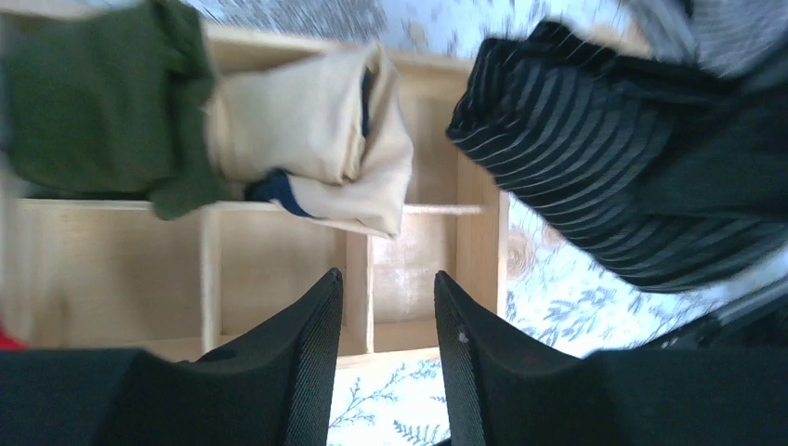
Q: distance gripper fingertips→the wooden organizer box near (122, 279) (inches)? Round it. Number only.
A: 6
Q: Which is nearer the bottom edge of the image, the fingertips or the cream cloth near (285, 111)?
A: The fingertips
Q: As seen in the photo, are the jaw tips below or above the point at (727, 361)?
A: Above
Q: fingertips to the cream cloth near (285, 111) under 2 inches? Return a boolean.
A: False
